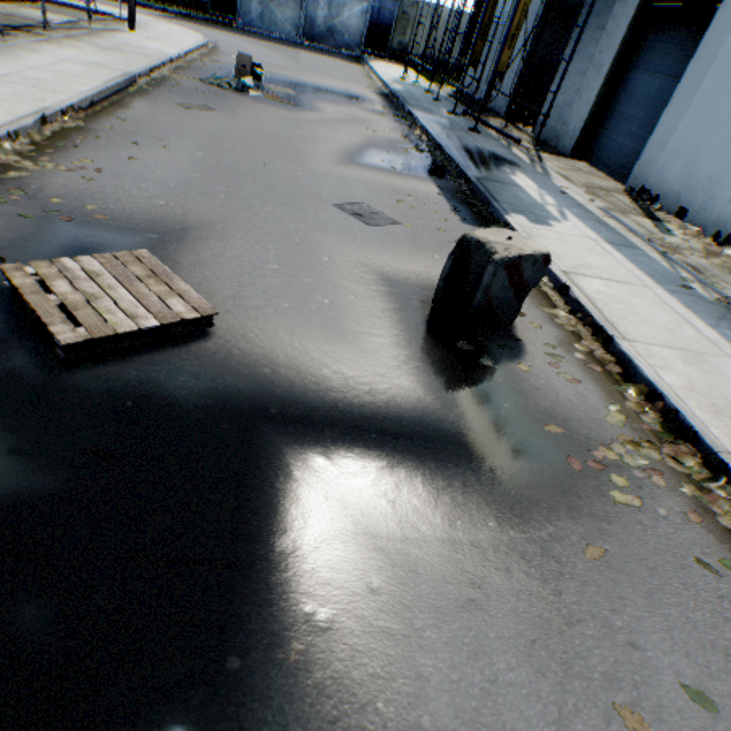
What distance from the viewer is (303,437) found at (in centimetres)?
363

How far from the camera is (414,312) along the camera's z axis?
19.0ft

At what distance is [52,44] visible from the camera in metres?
13.5

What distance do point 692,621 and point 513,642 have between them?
49.3 inches

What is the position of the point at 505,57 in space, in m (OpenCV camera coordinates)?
(3.94, -8.77, 16.34)

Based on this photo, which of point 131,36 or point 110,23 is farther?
point 110,23

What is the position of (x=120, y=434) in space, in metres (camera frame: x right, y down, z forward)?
(-1.59, 0.45, 3.20)

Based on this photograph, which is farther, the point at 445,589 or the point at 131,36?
the point at 131,36

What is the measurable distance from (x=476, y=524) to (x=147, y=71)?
582 inches

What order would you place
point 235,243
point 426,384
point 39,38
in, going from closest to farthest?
point 426,384
point 235,243
point 39,38

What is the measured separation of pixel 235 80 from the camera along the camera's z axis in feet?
54.7

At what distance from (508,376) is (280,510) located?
2.90 meters

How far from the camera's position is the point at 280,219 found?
23.8 feet

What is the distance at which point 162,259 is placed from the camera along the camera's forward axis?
5.41 metres

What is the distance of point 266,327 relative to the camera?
188 inches

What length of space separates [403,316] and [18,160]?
18.0 ft

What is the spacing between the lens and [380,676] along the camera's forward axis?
7.66 feet

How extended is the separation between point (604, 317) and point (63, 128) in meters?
8.59

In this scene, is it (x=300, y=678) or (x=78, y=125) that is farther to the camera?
(x=78, y=125)

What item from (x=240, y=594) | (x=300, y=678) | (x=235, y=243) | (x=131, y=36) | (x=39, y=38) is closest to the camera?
(x=300, y=678)

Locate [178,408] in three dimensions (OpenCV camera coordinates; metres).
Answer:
(-1.33, 0.31, 3.55)

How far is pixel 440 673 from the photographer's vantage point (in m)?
2.43

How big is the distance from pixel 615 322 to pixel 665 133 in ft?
30.4
